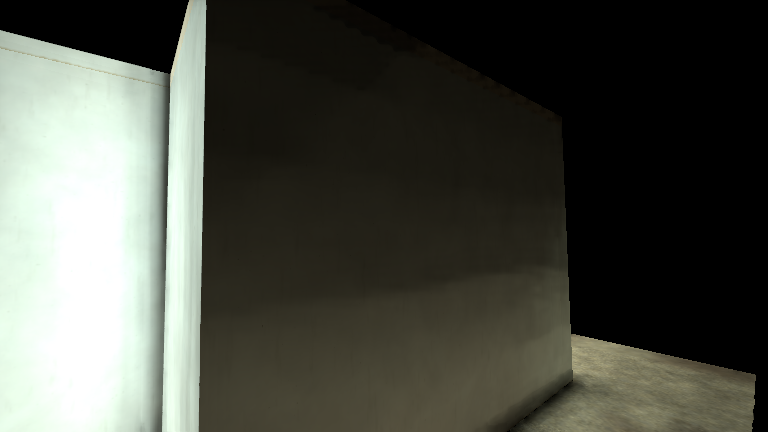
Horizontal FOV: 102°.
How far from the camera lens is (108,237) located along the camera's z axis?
193.2 centimetres

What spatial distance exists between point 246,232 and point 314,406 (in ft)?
2.568

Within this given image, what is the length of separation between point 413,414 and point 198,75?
188.4 centimetres

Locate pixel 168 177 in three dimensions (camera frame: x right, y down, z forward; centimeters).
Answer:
(-146.7, -26.2, 211.7)

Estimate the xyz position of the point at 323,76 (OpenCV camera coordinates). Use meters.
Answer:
(-0.274, -0.632, 1.408)

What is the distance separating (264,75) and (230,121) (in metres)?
0.246

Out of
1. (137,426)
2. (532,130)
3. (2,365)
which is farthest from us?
(532,130)

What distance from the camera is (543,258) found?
8.849 feet

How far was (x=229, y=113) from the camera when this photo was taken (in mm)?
1150

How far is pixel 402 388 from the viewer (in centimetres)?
161.4

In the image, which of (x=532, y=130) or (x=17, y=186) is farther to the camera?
(x=532, y=130)

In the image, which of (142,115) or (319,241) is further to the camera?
(142,115)

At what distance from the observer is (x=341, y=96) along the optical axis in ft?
4.803

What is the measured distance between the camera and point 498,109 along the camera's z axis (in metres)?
2.347

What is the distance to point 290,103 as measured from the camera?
4.273 ft

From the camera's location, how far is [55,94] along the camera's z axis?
5.958ft

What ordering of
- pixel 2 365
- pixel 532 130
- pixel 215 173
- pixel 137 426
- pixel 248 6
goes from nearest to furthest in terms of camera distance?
1. pixel 215 173
2. pixel 248 6
3. pixel 2 365
4. pixel 137 426
5. pixel 532 130

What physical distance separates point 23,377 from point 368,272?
1.981 metres

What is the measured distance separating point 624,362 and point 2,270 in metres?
5.069

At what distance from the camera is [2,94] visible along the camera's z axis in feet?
5.539

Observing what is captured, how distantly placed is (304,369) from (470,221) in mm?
1328

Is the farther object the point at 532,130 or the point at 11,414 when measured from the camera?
the point at 532,130

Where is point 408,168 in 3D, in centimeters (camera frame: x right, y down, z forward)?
(13.5, -26.3, 171.9)
